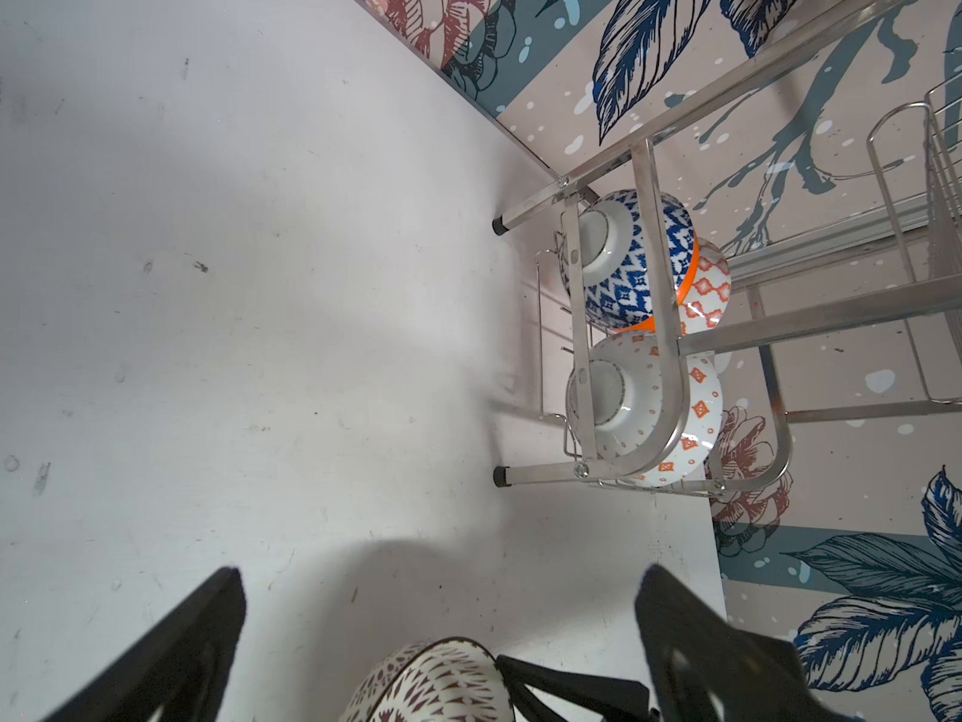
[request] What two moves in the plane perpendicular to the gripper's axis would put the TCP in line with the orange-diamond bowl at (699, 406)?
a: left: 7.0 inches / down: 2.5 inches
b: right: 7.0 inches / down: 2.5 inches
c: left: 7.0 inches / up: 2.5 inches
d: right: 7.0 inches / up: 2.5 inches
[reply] b
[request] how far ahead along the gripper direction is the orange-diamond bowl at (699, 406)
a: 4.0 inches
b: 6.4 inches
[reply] b
